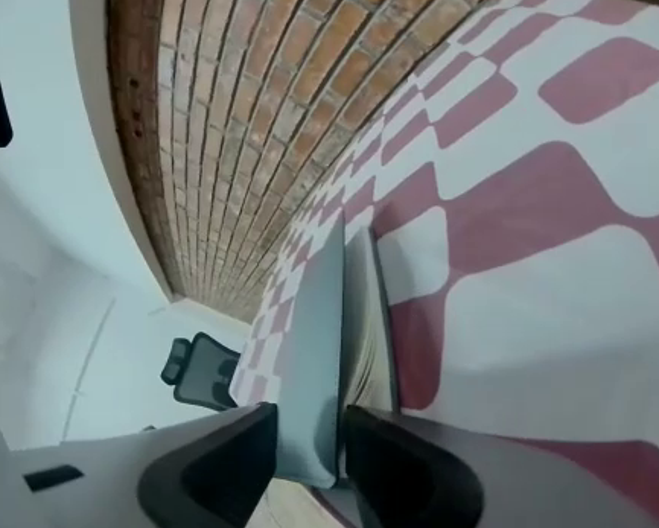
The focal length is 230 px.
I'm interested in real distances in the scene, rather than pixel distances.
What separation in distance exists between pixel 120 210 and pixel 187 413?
2526 mm

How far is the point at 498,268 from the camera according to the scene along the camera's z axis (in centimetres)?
10.3

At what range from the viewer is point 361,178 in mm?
349

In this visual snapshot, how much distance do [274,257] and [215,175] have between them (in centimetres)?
49.9

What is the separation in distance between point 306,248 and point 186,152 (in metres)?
0.580

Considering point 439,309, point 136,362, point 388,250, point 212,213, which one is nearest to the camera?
point 439,309

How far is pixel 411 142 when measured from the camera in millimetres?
254

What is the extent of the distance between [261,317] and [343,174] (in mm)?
383

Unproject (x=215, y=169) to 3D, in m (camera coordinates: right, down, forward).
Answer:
(-0.373, -0.323, 0.694)

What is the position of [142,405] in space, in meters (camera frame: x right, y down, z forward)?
(-2.151, 1.596, 1.851)

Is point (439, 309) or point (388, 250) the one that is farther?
point (388, 250)

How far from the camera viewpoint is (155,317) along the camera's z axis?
2.296 meters

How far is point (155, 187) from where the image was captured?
2.692 ft

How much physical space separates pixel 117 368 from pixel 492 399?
326.7 centimetres

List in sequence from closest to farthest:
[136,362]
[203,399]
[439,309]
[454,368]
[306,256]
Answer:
[454,368] < [439,309] < [306,256] < [203,399] < [136,362]

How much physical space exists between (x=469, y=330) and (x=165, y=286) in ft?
7.939

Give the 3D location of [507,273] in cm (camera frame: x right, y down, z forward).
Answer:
(8.6, 0.3, 9.7)

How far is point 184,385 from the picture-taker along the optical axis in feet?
4.186

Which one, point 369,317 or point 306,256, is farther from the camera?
point 306,256

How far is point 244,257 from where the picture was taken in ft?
3.893

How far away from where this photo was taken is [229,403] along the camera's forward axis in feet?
4.177

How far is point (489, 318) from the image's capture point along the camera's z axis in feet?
0.314

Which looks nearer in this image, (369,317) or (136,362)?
(369,317)
